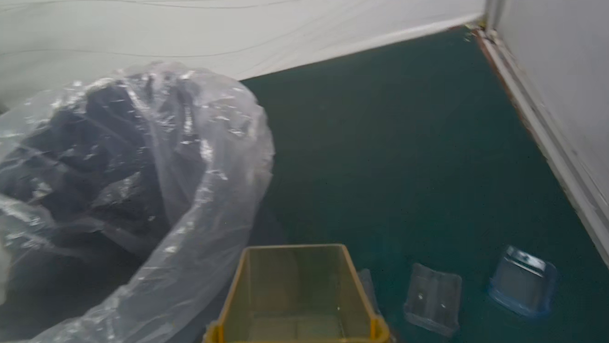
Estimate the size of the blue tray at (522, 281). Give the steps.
True size ≈ 7.0 cm
Edges: (512, 311), (537, 257)
Size in the image = √((537 - 512)² + (311 - 257)²) = 60 px
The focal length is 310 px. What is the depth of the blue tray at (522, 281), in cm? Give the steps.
Distance from the camera = focal length × true size / size in the image = 310 × 7.0 / 60 = 36.2 cm
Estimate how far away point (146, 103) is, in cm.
29.7
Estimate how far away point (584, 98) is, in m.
0.44
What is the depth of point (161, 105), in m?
0.29
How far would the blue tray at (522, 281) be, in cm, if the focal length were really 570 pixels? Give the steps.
Distance from the camera = focal length × true size / size in the image = 570 × 7.0 / 60 = 66.5 cm
